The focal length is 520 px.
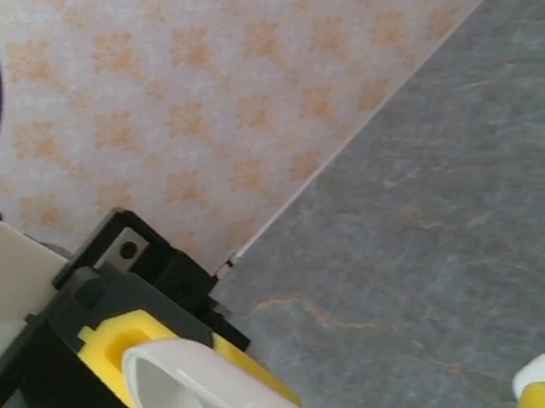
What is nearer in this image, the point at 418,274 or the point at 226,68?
the point at 418,274

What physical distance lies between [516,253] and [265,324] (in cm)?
28.0

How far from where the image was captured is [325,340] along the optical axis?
0.53 m

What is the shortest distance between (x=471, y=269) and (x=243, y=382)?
41.6 cm

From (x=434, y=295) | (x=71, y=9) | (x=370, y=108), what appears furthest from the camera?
(x=370, y=108)

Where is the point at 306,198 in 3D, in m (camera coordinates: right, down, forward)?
(0.044, -0.007, 0.685)

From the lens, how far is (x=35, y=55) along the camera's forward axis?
1.930 feet

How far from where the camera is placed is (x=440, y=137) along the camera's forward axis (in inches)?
23.13

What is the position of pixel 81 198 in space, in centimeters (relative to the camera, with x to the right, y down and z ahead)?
(-25.2, -0.7, 67.6)

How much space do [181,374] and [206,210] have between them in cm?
66.6

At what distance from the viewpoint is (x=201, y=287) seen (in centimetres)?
17.8

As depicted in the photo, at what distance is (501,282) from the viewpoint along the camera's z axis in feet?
1.44

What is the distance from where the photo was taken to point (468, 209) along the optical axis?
1.657ft

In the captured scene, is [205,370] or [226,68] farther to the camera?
[226,68]

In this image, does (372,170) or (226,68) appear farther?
(226,68)

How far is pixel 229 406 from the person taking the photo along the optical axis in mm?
84

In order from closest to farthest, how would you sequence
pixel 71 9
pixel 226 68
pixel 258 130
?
pixel 71 9, pixel 226 68, pixel 258 130

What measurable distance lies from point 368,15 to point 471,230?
0.37 m

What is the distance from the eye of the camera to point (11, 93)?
594mm

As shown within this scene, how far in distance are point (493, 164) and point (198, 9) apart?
386 mm

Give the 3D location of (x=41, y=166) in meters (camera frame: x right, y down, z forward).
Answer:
(-0.289, -0.047, 0.640)

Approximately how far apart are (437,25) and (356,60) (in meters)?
0.14

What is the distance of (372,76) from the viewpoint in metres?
0.76
